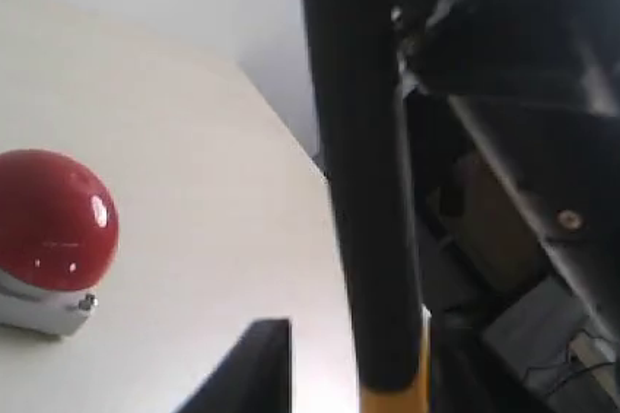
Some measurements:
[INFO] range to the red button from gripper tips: 0.307m
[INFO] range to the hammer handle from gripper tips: 0.038m
